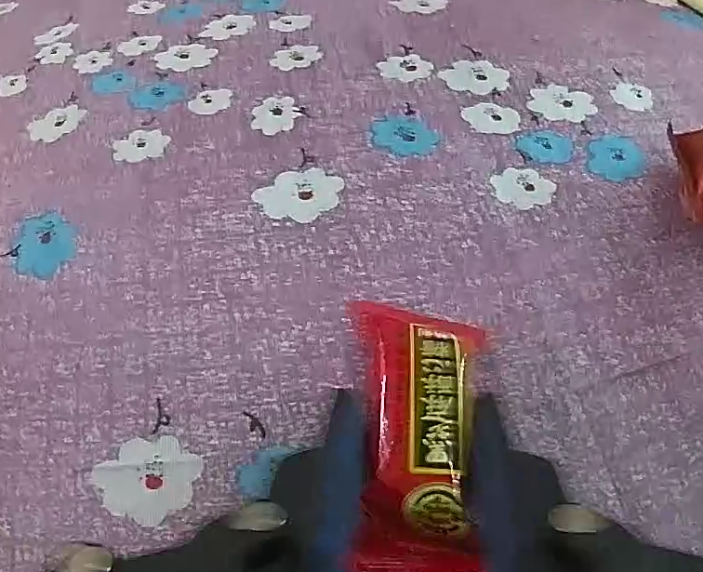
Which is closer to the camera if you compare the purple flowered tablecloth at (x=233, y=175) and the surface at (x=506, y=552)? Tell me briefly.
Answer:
the surface at (x=506, y=552)
